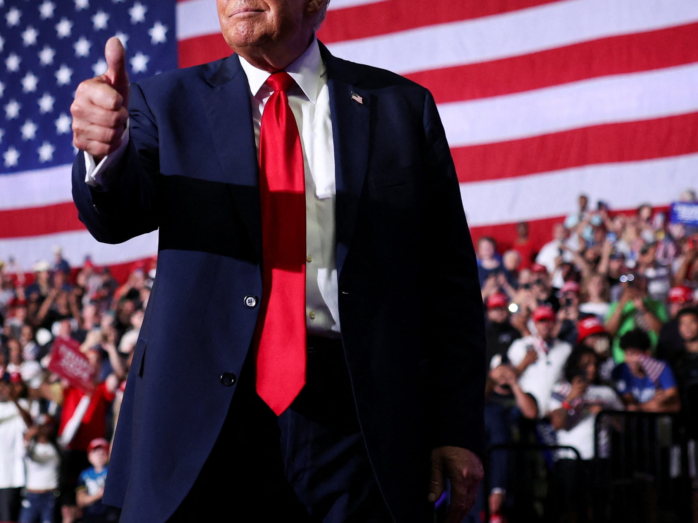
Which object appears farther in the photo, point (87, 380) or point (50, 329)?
point (50, 329)

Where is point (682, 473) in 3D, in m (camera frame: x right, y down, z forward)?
(2.12, 1.35, 7.85)

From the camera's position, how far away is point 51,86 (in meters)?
18.6

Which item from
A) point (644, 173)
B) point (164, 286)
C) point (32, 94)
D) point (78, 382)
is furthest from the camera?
point (32, 94)

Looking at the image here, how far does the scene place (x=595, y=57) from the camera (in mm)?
13747

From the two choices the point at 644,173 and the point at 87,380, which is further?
the point at 644,173

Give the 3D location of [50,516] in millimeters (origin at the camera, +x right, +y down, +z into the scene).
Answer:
(-2403, 2059, 9984)

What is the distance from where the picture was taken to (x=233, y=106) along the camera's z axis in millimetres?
2067

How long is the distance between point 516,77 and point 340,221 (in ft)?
41.3

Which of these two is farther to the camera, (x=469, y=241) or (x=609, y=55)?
(x=609, y=55)

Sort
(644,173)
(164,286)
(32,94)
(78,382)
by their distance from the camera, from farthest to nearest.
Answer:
(32,94)
(644,173)
(78,382)
(164,286)

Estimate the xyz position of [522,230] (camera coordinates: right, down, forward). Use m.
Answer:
(1.88, -0.34, 13.36)

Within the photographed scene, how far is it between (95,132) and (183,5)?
51.9ft

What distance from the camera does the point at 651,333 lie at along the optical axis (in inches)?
355

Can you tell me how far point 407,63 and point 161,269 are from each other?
13.4m

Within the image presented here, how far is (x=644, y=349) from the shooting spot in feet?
28.0

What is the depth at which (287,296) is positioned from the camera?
6.41 feet

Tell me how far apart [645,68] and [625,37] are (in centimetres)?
46

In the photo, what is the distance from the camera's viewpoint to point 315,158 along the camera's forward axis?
2070 mm

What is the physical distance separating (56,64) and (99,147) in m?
17.5

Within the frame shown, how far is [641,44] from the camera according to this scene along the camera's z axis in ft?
44.1

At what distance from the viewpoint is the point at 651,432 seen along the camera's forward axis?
311 inches

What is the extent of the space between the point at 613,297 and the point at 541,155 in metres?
3.94
